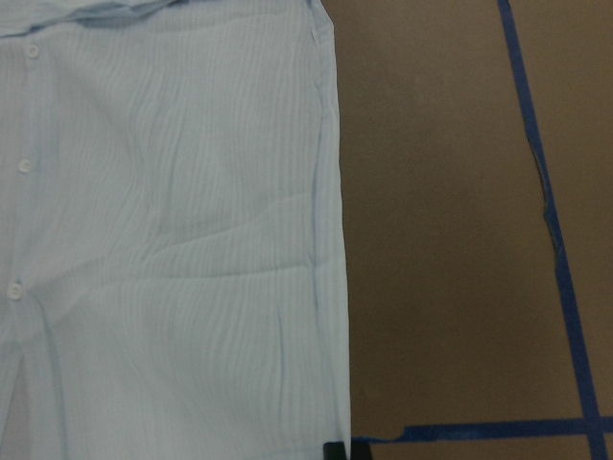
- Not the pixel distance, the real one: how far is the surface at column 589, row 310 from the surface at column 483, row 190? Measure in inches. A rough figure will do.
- 4 in
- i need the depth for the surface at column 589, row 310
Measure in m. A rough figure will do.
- 0.30 m
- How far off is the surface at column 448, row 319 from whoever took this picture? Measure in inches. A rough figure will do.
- 12 in
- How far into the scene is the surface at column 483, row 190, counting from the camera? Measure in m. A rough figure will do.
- 0.33 m
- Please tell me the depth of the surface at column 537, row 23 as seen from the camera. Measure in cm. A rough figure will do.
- 36 cm
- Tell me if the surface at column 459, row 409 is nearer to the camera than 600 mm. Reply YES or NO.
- YES
